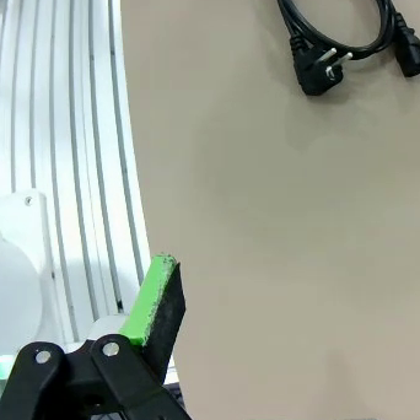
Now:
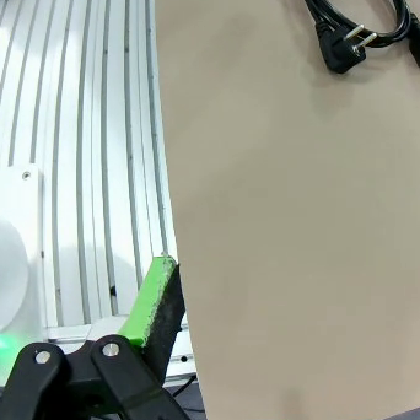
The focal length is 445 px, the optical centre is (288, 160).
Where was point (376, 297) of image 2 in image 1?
[349, 335]
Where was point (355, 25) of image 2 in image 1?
[331, 42]
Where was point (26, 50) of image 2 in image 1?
[15, 64]
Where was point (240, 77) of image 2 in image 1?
[211, 109]
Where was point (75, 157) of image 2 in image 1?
[73, 175]
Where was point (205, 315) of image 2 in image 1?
[190, 358]
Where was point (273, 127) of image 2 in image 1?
[246, 164]
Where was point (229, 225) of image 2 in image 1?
[206, 272]
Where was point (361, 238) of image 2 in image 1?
[336, 278]
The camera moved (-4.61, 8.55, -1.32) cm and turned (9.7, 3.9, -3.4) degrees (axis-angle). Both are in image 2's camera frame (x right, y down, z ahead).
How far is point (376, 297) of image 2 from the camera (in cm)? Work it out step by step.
Same point in image 1: (349, 335)
Lens distortion: too large to triangulate
Depth by eye ~ 29.9 cm
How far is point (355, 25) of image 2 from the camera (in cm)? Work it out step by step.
Same point in image 1: (331, 42)
Lens distortion: too large to triangulate
Depth by eye ~ 39.2 cm
